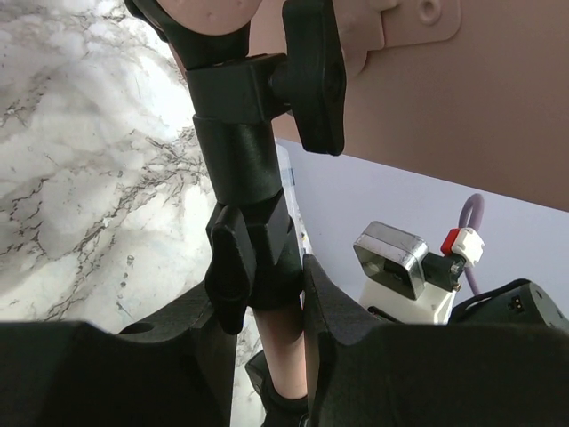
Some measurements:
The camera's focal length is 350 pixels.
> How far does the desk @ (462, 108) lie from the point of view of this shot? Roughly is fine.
That's 4 in.
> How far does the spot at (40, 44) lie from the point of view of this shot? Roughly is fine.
That's 10 in.
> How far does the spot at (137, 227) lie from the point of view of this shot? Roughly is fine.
That's 12 in.
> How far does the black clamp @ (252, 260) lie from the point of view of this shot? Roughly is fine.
That's 4 in.
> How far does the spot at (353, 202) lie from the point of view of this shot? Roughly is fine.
That's 25 in.
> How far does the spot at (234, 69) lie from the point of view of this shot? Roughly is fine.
That's 3 in.
